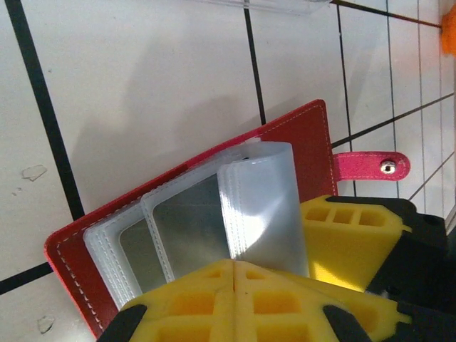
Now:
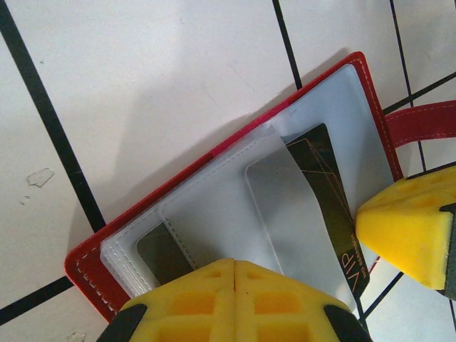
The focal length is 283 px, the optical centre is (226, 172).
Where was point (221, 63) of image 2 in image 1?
[202, 90]
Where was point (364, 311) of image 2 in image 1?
hidden
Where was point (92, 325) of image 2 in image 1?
[62, 309]
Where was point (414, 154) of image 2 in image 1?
[349, 185]
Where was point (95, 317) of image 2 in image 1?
[66, 301]
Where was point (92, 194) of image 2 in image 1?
[78, 191]
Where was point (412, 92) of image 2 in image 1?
[352, 133]
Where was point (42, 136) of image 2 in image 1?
[41, 135]
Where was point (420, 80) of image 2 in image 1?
[358, 124]
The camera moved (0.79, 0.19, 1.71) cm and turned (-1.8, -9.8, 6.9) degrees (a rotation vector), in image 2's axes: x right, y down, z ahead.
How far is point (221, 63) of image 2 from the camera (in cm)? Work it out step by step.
Same point in image 1: (202, 90)
Lens distortion: small
Corrected for the turn = (202, 90) rotated by (1.8, 9.8, -6.9) degrees = (240, 81)
Parallax in x = 240 - 221 = 19 px
Pixels from centre = 240 - 226 = 14 px
Depth = (focal length * move right - pixels from centre * move ahead) / parallax = (283 * 0.79 - 14 * 1.71) / 19 = (223.57 - 23.94) / 19 = 199.63 / 19 = 10.5 cm
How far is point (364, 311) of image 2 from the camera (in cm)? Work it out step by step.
Same point in image 1: hidden, so can't triangulate
Estimated depth ≈ 15.6 cm
